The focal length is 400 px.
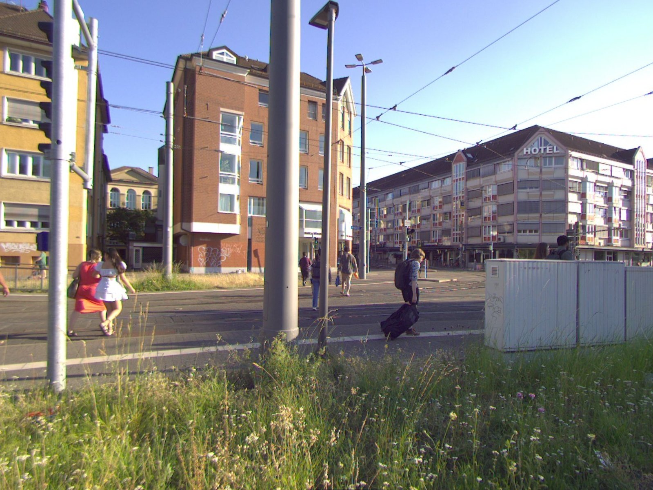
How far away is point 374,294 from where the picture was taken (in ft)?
47.1

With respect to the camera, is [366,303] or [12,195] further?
[12,195]

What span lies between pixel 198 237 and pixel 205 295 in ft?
71.2

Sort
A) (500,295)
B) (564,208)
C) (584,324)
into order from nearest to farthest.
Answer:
(500,295) < (584,324) < (564,208)

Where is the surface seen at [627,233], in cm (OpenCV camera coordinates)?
(4843, -172, 6214)

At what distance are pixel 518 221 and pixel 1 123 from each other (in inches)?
2238

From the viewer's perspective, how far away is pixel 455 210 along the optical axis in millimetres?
68089

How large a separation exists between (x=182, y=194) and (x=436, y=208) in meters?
51.2

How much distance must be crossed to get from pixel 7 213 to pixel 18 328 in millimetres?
25435

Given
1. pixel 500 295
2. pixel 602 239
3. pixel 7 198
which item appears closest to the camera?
pixel 500 295

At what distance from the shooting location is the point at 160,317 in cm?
877

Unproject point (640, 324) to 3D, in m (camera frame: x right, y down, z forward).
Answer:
(4.22, 1.03, 5.17)

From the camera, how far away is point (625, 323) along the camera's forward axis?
17.6ft

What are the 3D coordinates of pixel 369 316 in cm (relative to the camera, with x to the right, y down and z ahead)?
(97, 155, 901)

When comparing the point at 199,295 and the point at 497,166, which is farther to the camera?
the point at 497,166

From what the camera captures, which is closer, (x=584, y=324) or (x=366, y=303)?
(x=584, y=324)

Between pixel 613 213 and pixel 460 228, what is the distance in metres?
22.9

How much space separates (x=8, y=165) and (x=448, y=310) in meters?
30.4

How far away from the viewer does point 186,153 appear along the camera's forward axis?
33.8m

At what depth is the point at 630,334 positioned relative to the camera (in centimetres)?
517

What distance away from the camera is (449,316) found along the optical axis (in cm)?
915

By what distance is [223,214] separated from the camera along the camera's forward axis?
34.1 meters

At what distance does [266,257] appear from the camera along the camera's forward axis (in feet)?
14.2
